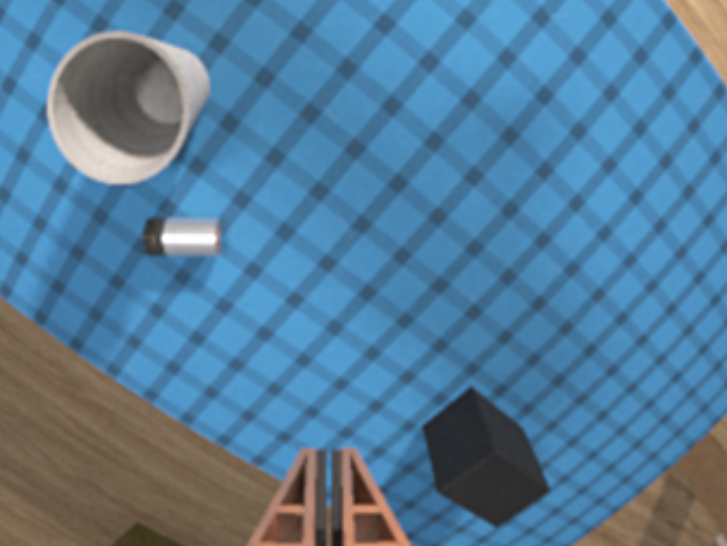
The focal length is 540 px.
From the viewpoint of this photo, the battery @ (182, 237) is 34 cm away.
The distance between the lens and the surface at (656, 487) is 159 cm.
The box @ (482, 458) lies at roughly 37 cm from the camera.
